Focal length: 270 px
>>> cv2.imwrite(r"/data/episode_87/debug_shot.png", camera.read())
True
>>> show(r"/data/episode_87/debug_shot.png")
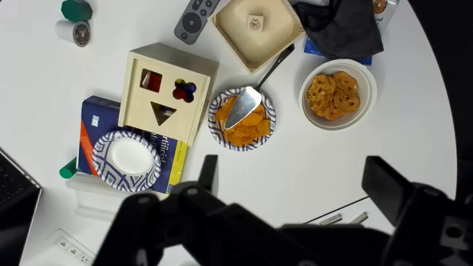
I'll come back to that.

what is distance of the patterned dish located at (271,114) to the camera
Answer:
592 millimeters.
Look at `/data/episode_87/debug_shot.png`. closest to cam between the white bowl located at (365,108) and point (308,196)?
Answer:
The white bowl located at (365,108).
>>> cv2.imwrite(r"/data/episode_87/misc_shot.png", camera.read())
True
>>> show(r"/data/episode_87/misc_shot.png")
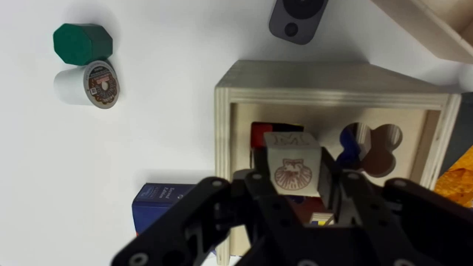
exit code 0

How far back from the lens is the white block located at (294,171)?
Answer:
154 millimeters.
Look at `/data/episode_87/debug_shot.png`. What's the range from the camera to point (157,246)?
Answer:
112 millimeters.
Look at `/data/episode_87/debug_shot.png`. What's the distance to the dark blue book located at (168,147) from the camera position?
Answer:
613 millimeters.
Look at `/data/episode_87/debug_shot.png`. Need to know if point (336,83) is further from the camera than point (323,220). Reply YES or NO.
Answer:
NO.
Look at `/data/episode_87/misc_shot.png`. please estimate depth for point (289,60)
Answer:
286 millimeters.
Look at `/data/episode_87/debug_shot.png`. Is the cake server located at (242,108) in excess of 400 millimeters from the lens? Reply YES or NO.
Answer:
YES.
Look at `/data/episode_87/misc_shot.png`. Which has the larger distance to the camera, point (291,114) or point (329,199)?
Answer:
Point (291,114).
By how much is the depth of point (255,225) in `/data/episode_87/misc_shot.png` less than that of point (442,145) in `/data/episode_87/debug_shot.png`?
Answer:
535 millimeters.
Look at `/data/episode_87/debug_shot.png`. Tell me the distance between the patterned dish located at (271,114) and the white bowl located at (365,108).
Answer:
192 millimeters.
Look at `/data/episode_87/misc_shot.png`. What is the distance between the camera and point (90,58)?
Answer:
263 millimeters.
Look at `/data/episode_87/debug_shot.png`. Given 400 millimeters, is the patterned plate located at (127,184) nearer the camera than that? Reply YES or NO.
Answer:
NO.
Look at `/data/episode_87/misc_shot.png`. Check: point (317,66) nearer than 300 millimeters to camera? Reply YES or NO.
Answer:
YES.
